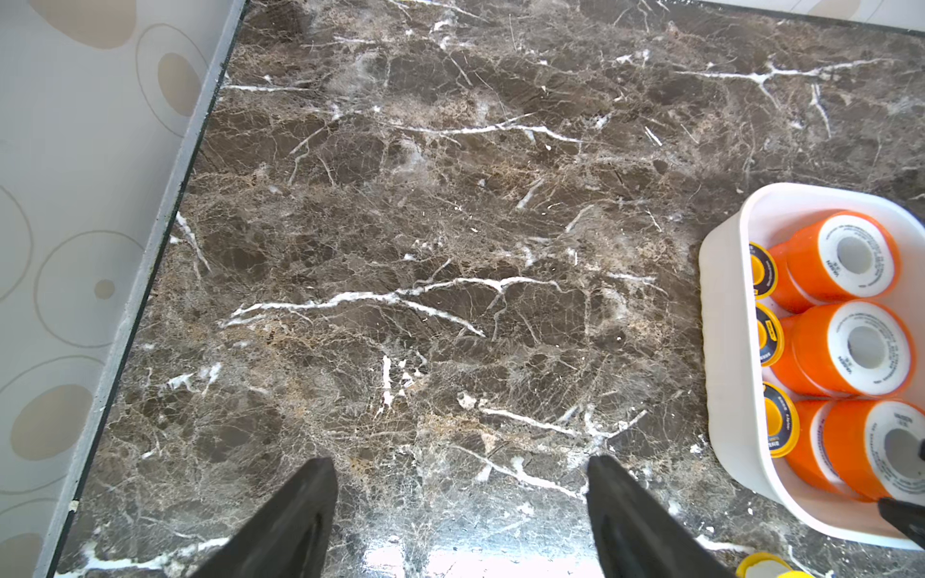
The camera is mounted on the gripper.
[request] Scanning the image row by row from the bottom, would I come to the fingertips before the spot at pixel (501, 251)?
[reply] yes
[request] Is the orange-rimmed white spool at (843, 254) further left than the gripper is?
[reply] no
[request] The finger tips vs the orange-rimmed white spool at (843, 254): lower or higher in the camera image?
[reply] lower
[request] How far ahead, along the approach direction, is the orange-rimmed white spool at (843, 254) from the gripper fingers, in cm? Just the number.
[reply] 19.6
